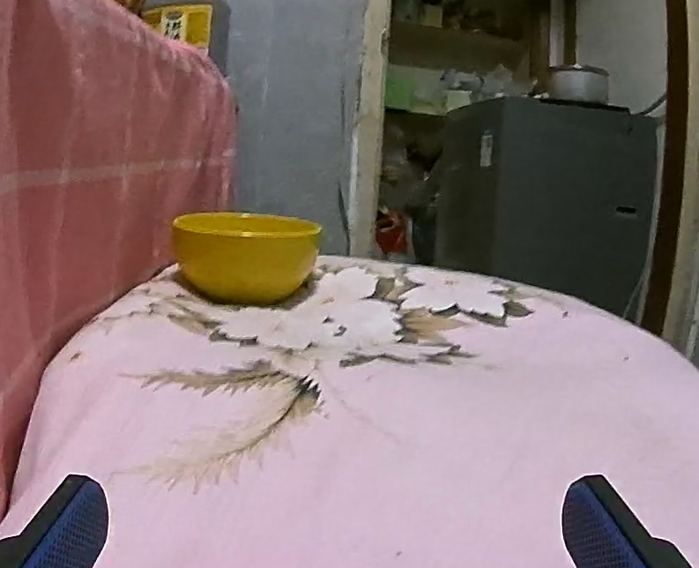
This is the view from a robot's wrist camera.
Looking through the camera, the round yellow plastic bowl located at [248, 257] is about 43.8cm away.
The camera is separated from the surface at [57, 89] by 26.6cm.
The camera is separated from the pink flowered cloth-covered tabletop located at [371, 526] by 17.8cm.
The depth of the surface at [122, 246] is 41.8cm.
